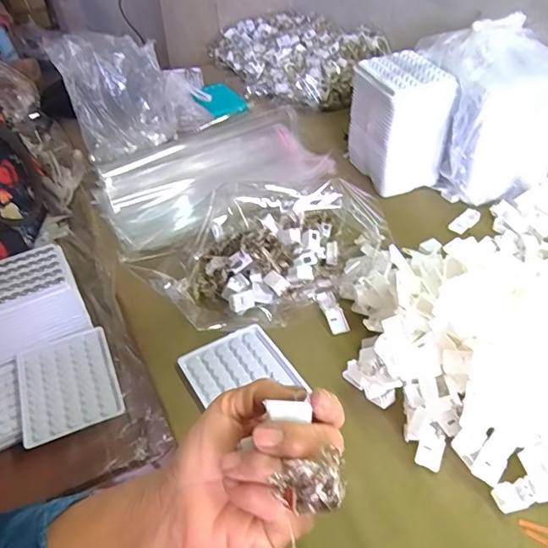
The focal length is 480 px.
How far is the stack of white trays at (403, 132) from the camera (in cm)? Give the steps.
Opposite edges: (404, 50), (404, 193)
Physical size ≈ 21.1 cm
Size in pixels = 193 - 50 = 143 px
Depth = focal length * physical size / size in pixels = 480 * 21.1 / 143 = 70.8 cm
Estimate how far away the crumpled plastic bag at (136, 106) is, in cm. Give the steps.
Opposite edges: (73, 32), (128, 156)
Physical size ≈ 23.4 cm
Size in pixels = sqrt((128 - 73)^2 + (156 - 32)^2) = 136 px
Depth = focal length * physical size / size in pixels = 480 * 23.4 / 136 = 82.6 cm
